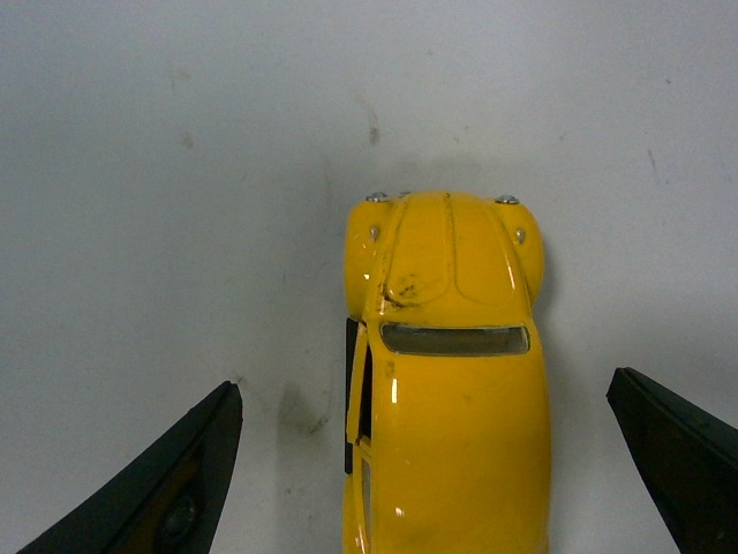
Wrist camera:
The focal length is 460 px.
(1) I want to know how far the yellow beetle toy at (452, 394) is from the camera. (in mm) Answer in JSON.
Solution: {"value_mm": 86}
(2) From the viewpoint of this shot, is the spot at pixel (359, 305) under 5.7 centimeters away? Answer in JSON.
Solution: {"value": false}
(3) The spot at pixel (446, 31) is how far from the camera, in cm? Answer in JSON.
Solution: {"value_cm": 15}
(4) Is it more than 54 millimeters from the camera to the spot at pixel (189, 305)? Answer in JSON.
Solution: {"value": true}
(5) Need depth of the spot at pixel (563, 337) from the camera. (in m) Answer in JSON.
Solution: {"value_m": 0.13}
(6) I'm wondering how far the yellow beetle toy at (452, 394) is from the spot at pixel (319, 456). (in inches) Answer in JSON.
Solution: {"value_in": 2}
